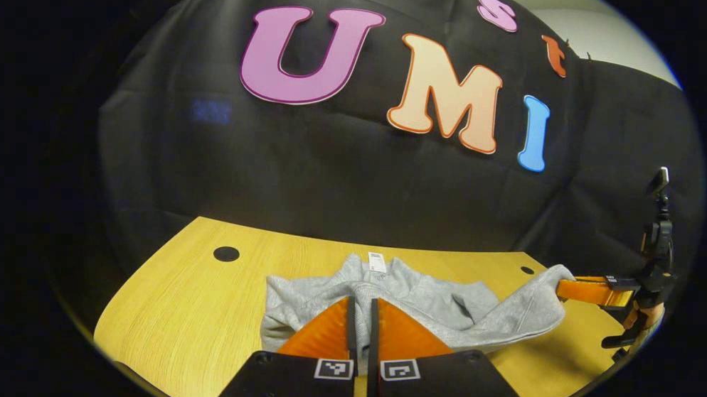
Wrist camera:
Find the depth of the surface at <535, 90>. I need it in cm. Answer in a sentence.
From the viewpoint of this photo, the surface at <535, 90> is 48.7 centimetres away.

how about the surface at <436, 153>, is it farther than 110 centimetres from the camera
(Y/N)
N

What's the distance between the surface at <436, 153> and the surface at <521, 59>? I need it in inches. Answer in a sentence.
The distance from the surface at <436, 153> to the surface at <521, 59> is 20.5 inches.

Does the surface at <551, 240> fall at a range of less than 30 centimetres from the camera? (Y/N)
N

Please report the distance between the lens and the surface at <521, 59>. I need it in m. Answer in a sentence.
The range from the camera to the surface at <521, 59> is 0.443 metres.

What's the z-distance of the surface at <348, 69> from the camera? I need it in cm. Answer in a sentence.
Along the camera's viewing axis, the surface at <348, 69> is 41.1 centimetres out.

